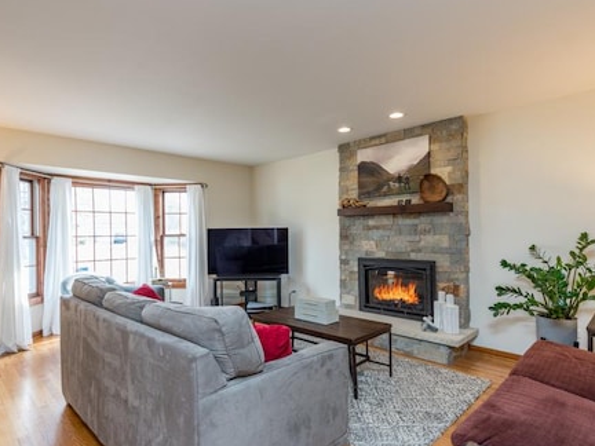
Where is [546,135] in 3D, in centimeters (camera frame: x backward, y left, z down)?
(-330, -226, -79)

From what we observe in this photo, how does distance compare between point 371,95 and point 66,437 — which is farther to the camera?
point 371,95

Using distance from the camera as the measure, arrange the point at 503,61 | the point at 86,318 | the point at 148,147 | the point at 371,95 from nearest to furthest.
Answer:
1. the point at 86,318
2. the point at 503,61
3. the point at 371,95
4. the point at 148,147

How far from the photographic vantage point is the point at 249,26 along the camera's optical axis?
2026 mm

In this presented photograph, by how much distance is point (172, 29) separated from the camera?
204 centimetres

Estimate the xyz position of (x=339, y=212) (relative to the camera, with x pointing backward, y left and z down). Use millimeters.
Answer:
(-4505, -522, -121)

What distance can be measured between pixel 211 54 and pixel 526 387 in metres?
2.58

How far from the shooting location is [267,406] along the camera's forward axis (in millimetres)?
1550

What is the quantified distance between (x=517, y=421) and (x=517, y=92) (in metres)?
2.73

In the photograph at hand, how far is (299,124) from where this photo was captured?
380 cm

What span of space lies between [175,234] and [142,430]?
409 centimetres

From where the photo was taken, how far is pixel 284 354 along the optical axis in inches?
71.6

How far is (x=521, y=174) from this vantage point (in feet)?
11.3

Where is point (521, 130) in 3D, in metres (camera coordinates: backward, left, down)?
(-3.44, -2.11, -0.87)

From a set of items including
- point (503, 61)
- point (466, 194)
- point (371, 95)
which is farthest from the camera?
point (466, 194)

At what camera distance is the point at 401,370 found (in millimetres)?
3155

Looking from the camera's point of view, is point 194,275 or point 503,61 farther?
point 194,275

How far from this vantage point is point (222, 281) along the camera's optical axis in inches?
203

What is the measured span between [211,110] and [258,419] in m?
2.68

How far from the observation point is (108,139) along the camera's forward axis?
4205mm

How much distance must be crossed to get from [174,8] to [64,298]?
206cm

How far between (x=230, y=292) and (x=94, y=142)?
2749 millimetres

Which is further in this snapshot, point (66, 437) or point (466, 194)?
point (466, 194)
